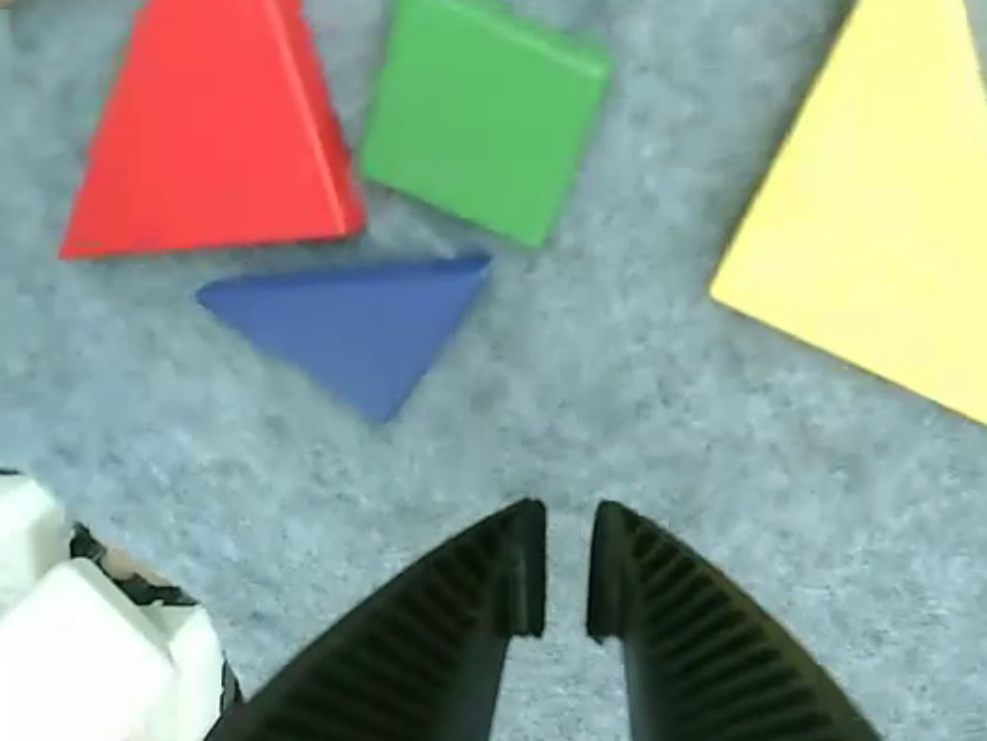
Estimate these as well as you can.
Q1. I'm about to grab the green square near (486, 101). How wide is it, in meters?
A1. About 0.036 metres, judging by the image.

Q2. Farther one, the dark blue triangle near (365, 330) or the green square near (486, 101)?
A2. The dark blue triangle is the more distant one.

